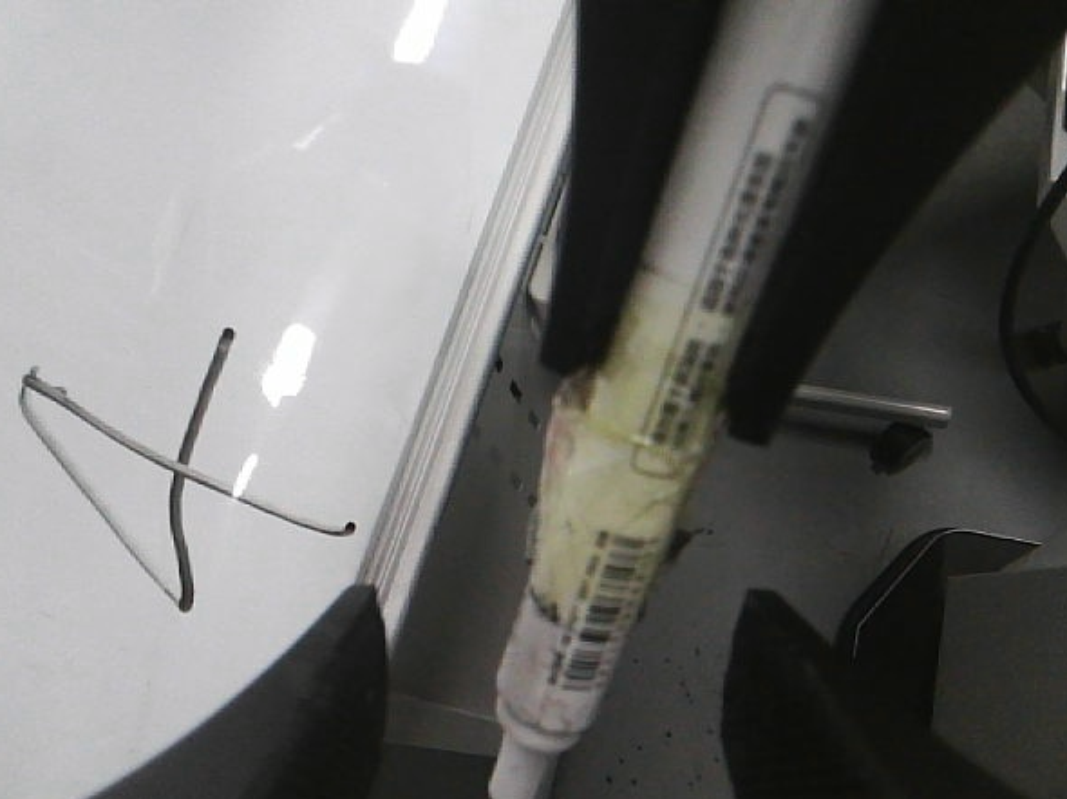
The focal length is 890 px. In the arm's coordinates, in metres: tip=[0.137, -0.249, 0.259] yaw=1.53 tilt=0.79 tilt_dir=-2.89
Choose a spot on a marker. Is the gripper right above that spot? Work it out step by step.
Marker: pixel (641, 434)
Going straight down, the gripper lands at: (554, 651)
Gap right in the picture ≈ 0.016 m
Gap up in the picture ≈ 0.018 m
Picture right, in the arm's axes = (cos(yaw), sin(yaw)) = (cos(1.53), sin(1.53)) = (0.041, 0.999)
Picture up, in the arm's axes = (-sin(yaw), cos(yaw)) = (-0.999, 0.041)
Move = gap right × picture right + gap up × picture up = 0.016 × (0.041, 0.999) + 0.018 × (-0.999, 0.041) = (-0.017, 0.017) m
Goal = tip + move = (0.137, -0.249) + (-0.017, 0.017) = (0.120, -0.232) m
Distance to move = √((-0.017)² + 0.017²) = 0.024 m
Lined up (within 0.02 m)? 0.024 ≥ 0.02, so no
